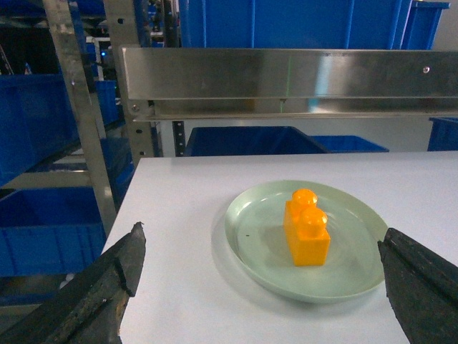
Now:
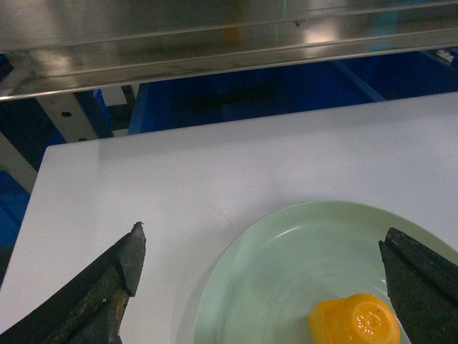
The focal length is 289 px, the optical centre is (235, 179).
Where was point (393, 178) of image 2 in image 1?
[337, 182]
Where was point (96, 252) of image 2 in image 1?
[171, 200]
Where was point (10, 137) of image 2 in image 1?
[104, 164]
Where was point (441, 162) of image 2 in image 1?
[366, 178]
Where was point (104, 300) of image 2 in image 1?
on the gripper
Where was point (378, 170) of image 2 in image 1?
[329, 179]
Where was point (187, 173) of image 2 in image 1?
[220, 173]
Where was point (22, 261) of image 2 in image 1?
[131, 201]
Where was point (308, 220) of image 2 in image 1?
[286, 191]
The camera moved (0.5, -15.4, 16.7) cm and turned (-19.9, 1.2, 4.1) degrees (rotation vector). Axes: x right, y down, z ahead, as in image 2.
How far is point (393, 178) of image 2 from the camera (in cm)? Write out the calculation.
In image 1: (337, 182)
Lens distortion: small
Corrected for the turn = (337, 182) rotated by (19.9, -1.2, -4.1) degrees = (333, 70)
Parallax in y = 70 - 178 = -108 px
Pixels from centre = 70 - 179 = -109 px
Depth = (focal length * move down - pixels from centre * move ahead) / parallax = (289 * (-15.4) - (-109) * 16.7) / (-108) = (-4450.6 - (-1820.3)) / (-108) = -2630.3 / (-108) = 24.4 cm
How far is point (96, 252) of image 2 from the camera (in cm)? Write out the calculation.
In image 1: (171, 200)
Lens distortion: small
Corrected for the turn = (171, 200) rotated by (19.9, -1.2, -4.1) degrees = (160, 103)
Parallax in y = 103 - 252 = -149 px
Pixels from centre = 103 - 179 = -76 px
Depth = (focal length * move down - pixels from centre * move ahead) / parallax = (289 * (-15.4) - (-76) * 16.7) / (-149) = (-4450.6 - (-1269.2)) / (-149) = -3181.4 / (-149) = 21.4 cm
